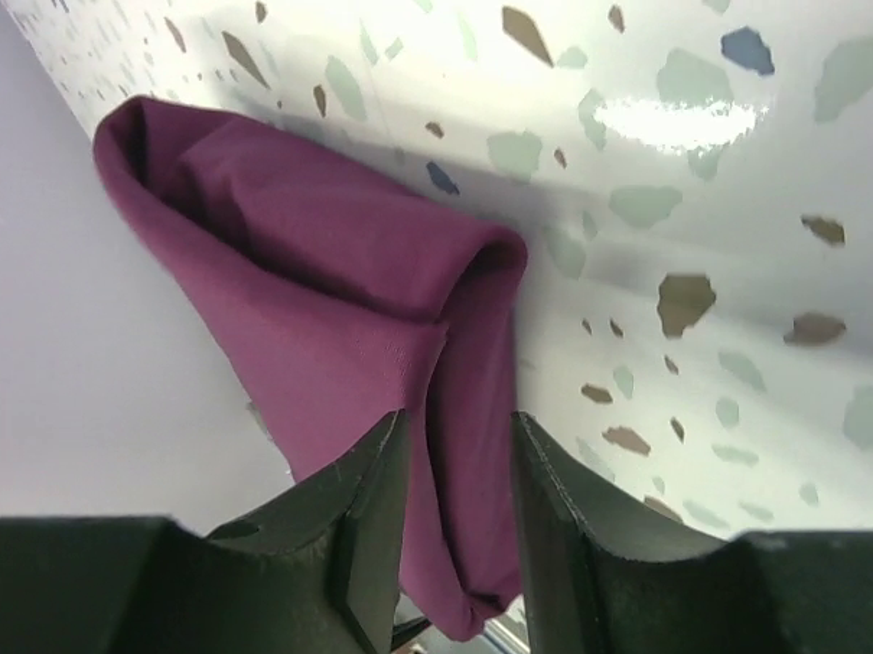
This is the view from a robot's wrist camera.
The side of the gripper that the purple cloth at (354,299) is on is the left.
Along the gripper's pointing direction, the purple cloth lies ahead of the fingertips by four centimetres.
